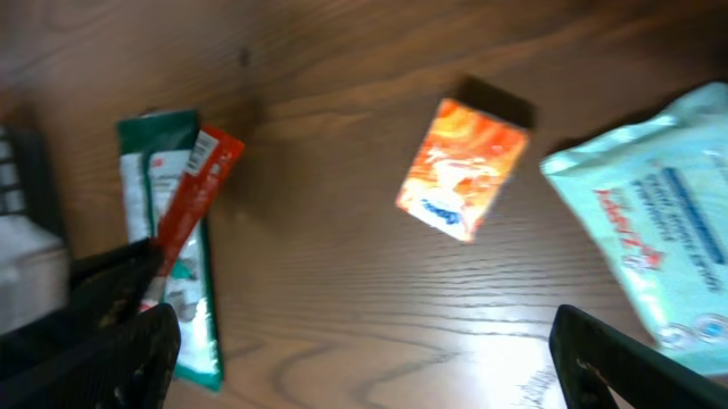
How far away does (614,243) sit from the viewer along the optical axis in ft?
0.621

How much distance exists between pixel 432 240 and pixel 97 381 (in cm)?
21.8

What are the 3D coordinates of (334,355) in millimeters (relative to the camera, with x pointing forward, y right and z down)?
(321, -22, 133)

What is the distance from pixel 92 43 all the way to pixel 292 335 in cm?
41.9

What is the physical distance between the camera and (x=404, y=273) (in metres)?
0.276

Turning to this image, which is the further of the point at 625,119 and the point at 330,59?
the point at 330,59

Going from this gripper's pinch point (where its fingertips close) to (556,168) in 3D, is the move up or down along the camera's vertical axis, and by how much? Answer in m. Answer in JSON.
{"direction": "up", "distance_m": 0.054}

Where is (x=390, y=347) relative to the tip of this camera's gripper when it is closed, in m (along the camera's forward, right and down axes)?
(0.197, 0.024, 0.079)

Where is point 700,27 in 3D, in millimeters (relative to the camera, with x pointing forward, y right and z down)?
(178, 164, -85)

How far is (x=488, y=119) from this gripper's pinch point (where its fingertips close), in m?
0.153

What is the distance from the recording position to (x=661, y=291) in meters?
0.180

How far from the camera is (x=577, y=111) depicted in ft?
0.679

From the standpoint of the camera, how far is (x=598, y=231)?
0.194m

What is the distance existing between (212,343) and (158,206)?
156 millimetres

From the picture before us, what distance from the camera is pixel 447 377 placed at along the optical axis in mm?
271

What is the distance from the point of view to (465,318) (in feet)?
0.845

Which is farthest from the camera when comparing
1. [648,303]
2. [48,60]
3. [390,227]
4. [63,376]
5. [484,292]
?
[48,60]

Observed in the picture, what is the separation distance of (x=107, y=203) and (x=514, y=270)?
490 mm

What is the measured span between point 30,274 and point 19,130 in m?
0.495

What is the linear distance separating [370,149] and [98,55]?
38.4cm

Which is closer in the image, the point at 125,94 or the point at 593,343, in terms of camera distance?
the point at 593,343

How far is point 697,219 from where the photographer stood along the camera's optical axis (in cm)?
17.1

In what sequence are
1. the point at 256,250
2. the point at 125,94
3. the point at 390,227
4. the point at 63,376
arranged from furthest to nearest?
the point at 125,94 → the point at 256,250 → the point at 390,227 → the point at 63,376

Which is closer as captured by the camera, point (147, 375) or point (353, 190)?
point (147, 375)

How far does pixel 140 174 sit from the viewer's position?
0.402 meters

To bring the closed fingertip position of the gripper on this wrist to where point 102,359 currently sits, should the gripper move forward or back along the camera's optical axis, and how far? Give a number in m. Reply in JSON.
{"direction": "back", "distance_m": 0.025}

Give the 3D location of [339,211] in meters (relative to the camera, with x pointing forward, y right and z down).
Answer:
(0.297, -0.017, 0.007)
